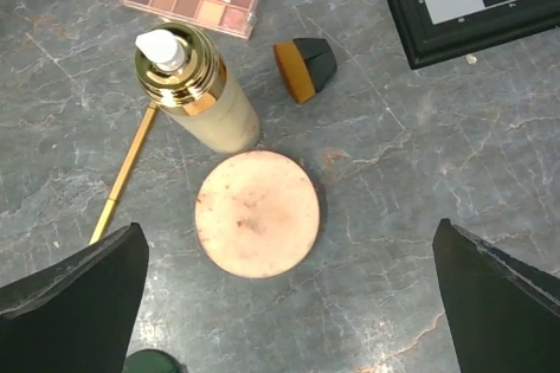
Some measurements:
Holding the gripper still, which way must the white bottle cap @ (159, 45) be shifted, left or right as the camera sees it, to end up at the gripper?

right

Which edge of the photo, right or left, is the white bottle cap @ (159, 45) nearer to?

left

